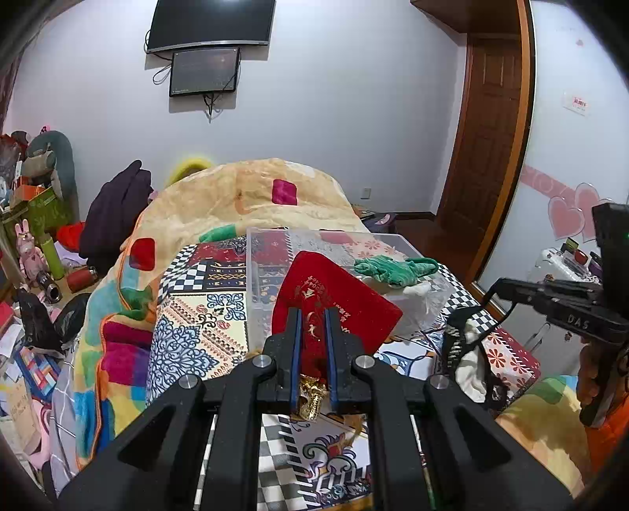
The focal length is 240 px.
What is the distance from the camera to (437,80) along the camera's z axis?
1493 mm

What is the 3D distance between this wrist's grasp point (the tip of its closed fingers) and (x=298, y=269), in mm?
29

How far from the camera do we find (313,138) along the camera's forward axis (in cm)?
149.6

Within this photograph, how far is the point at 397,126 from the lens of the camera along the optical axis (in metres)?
1.648

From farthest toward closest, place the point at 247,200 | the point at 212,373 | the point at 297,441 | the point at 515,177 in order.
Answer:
1. the point at 515,177
2. the point at 247,200
3. the point at 212,373
4. the point at 297,441

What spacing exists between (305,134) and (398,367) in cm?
153.2

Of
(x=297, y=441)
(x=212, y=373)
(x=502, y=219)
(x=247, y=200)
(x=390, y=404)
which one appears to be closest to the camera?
(x=390, y=404)

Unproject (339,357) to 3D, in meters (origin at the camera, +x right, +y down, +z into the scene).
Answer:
(0.009, 0.037, 0.081)

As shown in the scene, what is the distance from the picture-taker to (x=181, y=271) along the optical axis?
1.183 ft

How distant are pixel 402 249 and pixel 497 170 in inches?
71.52

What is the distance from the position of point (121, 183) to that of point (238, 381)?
3.046ft

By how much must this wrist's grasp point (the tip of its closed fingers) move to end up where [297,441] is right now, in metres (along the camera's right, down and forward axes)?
(-0.015, 0.130, 0.035)

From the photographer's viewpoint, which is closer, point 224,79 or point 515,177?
point 515,177

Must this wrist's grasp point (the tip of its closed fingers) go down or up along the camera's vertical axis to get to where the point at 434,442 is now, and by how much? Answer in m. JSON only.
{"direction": "down", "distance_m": 0.019}

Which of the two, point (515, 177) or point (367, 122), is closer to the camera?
point (515, 177)

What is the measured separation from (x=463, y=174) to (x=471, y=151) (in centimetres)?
23.7

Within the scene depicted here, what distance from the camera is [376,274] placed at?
0.907 feet

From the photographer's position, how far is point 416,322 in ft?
0.943

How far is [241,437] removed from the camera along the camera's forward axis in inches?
1.75

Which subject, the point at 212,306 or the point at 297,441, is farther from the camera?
the point at 212,306

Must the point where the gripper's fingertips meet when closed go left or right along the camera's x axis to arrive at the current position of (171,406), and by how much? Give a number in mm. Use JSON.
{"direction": "left", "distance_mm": 42}

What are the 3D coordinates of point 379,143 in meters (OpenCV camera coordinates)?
(0.500, -0.854, 1.680)

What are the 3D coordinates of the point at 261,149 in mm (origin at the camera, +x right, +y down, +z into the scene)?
(-344, -665, 1419)

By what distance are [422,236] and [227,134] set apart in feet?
5.713

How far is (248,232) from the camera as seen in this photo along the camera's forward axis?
1.046 feet

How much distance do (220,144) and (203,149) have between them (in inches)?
4.47

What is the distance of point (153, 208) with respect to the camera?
0.627 metres
